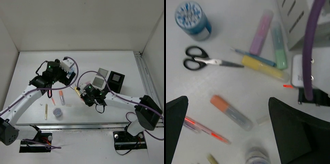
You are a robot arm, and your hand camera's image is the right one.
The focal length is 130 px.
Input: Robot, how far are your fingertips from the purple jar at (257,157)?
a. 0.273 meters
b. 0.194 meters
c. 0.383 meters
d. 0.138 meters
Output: b
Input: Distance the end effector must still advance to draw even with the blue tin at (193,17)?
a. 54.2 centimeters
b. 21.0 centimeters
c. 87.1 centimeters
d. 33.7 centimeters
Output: b
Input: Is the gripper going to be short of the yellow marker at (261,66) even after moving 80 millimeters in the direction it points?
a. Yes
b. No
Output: a
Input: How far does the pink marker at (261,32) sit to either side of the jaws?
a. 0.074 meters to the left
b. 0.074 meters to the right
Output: b
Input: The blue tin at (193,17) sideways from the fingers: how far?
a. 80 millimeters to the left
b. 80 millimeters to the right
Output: a
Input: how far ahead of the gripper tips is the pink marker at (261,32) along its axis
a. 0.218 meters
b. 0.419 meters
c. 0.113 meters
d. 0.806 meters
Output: a
